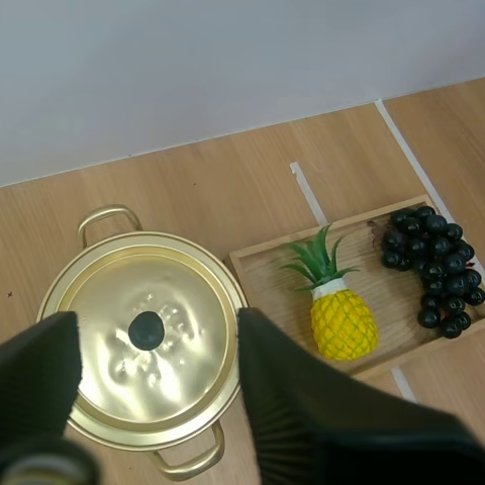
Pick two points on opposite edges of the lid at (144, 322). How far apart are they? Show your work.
Physical size ≈ 17.1 cm
Edges: (116, 449), (165, 233)
Size in the image = sqrt((165 - 116)^2 + (449 - 233)^2) = 221 px
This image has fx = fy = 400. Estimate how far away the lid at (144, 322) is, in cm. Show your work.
Depth = focal length * physical size / size in the image = 400 * 17.1 / 221 = 31.0 cm
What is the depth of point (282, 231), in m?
0.447
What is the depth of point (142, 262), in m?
0.335
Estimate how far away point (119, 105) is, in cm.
36.5
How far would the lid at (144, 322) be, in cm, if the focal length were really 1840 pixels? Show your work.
Depth = focal length * physical size / size in the image = 1840 * 17.1 / 221 = 142.4 cm
